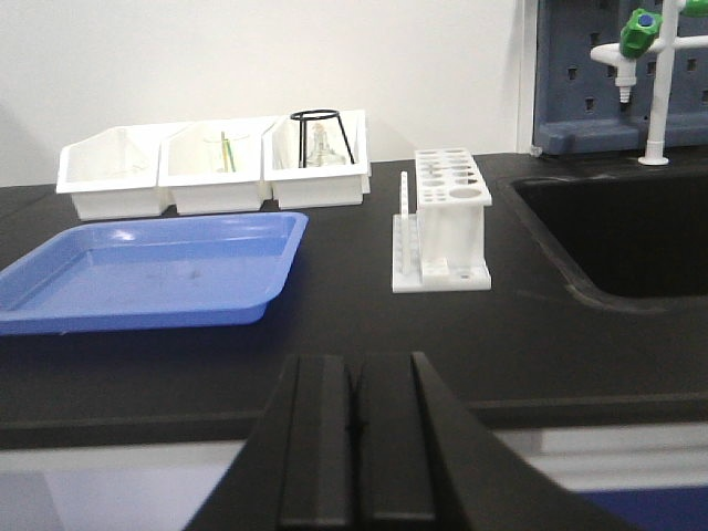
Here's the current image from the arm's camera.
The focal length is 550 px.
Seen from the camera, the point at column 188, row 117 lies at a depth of 1.073m.
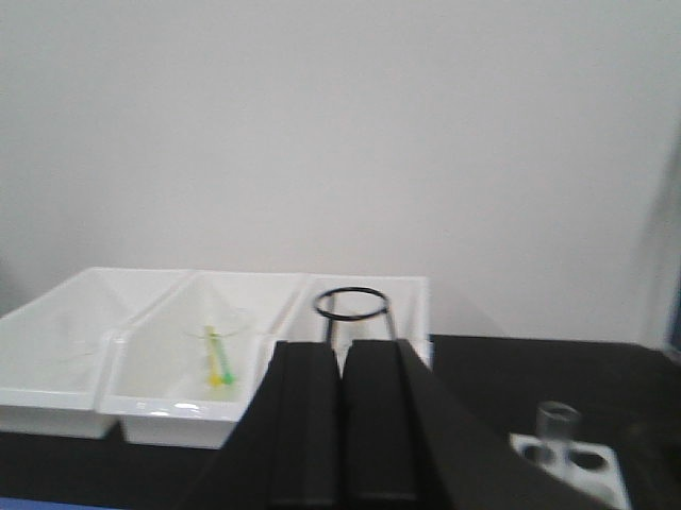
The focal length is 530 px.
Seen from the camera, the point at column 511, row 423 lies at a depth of 0.566m.
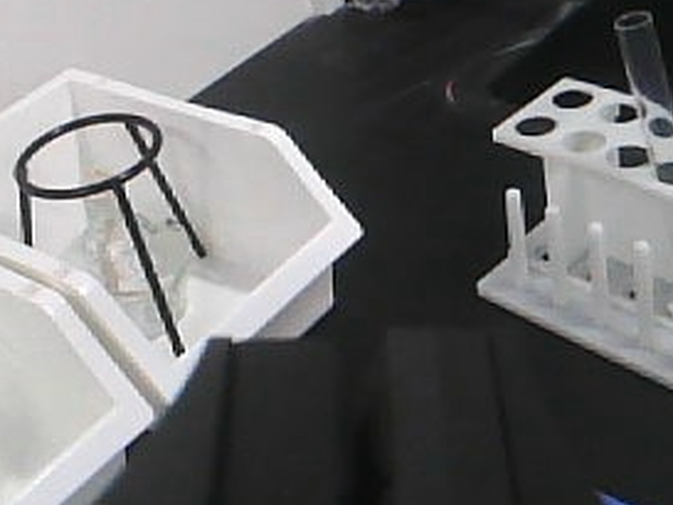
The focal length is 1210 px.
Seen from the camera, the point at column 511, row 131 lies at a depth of 0.674m.
